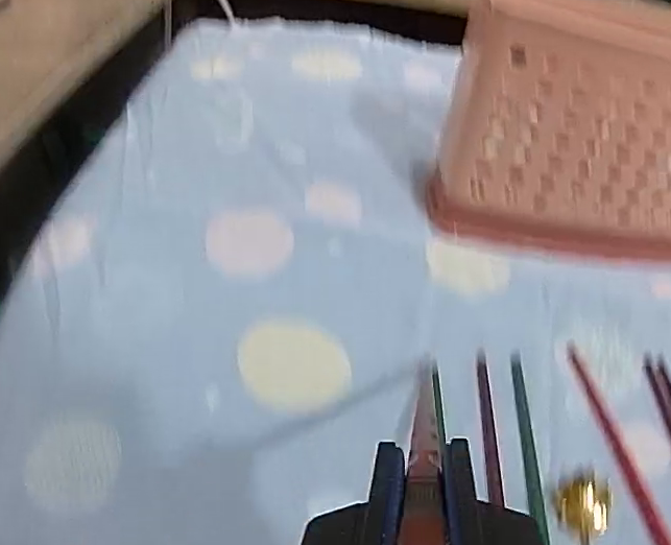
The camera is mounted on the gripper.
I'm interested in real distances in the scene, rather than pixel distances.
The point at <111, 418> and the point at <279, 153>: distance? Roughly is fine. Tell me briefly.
I get 22cm.

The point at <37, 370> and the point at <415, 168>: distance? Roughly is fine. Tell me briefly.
I get 27cm.

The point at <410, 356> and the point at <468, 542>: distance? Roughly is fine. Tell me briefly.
I get 23cm.

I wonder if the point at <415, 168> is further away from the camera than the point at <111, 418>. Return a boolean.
true

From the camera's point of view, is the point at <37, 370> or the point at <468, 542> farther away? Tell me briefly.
The point at <37, 370> is deeper.

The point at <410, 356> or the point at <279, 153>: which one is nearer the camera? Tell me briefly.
The point at <410, 356> is nearer the lens.

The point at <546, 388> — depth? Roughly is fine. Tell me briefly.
Its depth is about 30cm.

